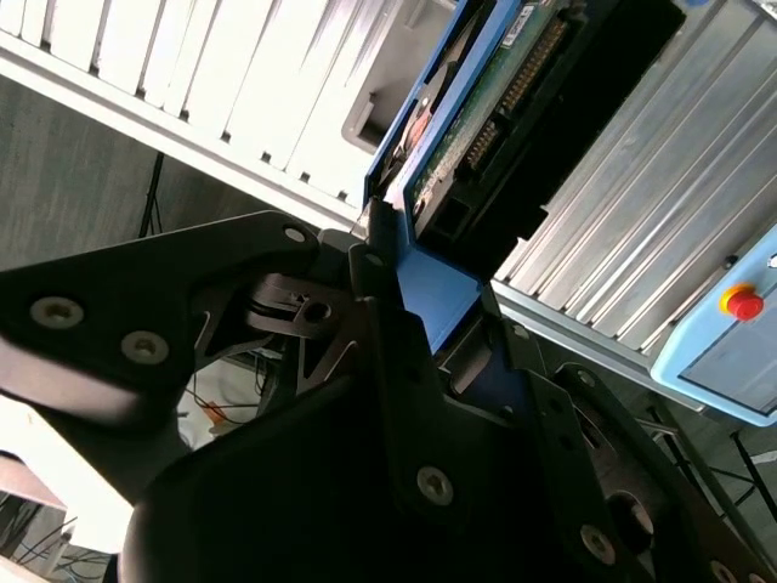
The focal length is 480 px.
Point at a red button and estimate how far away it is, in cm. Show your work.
Pixel: (742, 300)
Edge pixels: (732, 286), (749, 320)
Apparent span = √((749 − 732)² + (320 − 286)²) = 38 px
Physical span ≈ 3.6 cm
Distance = focal length × physical span / apparent span = 480 × 3.6 / 38 = 45.5 cm
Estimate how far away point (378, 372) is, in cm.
8.1
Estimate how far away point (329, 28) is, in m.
0.397
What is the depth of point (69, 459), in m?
0.066
